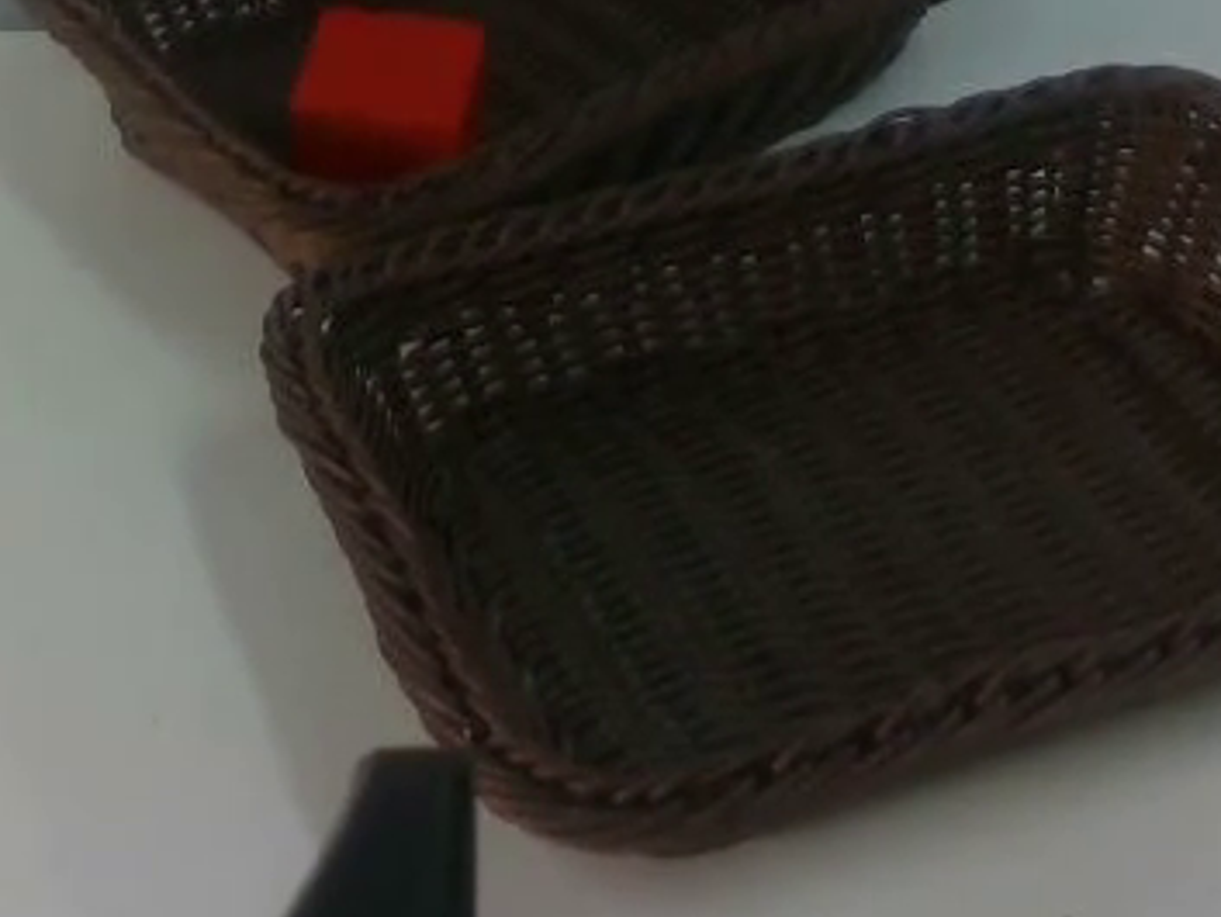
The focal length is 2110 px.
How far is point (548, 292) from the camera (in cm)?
56.7
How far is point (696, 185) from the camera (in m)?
0.576
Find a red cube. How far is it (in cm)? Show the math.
Location: (385, 95)
Edges: (296, 89), (475, 107)
Apparent size = √((475 − 296)² + (107 − 89)²) = 180 px
Real size ≈ 5.1 cm
Distance from the camera = focal length × real size / apparent size = 2110 × 5.1 / 180 = 59.8 cm
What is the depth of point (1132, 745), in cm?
51.3
